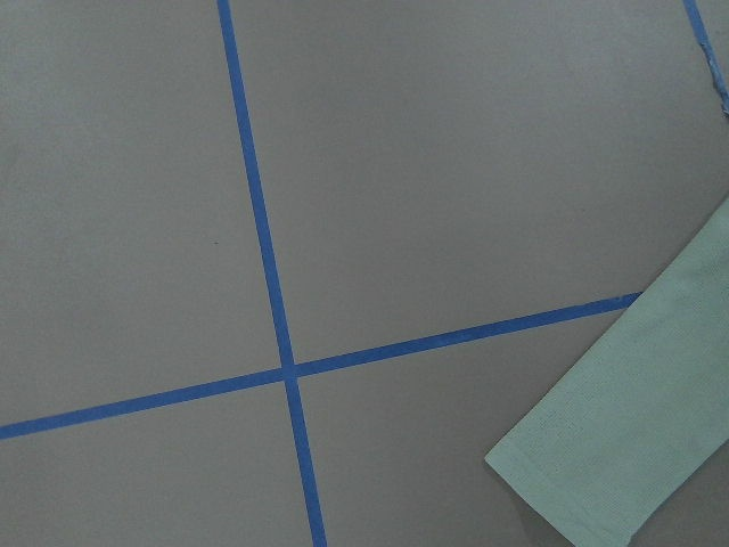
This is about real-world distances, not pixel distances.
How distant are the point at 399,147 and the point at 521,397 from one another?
0.22 meters

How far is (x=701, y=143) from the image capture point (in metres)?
0.44

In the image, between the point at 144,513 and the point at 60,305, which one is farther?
the point at 60,305

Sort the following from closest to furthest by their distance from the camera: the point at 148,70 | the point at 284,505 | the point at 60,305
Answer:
the point at 284,505, the point at 60,305, the point at 148,70

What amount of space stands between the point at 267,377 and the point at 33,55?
0.35 m

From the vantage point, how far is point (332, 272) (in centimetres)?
42.5

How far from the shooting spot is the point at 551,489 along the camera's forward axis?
15.51 inches

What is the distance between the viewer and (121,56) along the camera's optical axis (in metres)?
0.46

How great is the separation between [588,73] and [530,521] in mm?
366

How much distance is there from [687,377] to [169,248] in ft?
1.38

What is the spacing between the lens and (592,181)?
0.43 metres

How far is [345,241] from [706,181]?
0.988ft

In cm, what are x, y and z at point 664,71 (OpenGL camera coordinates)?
(25.6, 17.5, -45.1)

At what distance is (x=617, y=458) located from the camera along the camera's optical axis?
39.8 cm

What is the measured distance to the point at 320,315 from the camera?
1.377 feet

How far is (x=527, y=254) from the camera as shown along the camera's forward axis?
426 millimetres

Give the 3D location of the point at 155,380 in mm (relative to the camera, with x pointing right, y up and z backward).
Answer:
(-163, -81, -413)

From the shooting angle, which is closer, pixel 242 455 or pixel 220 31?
pixel 242 455

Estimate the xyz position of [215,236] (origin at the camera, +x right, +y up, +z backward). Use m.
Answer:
(-0.121, 0.033, -0.431)

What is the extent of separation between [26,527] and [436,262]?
1.221ft

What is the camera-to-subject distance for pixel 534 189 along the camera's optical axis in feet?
1.43

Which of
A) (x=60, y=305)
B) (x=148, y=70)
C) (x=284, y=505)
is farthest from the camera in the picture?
(x=148, y=70)
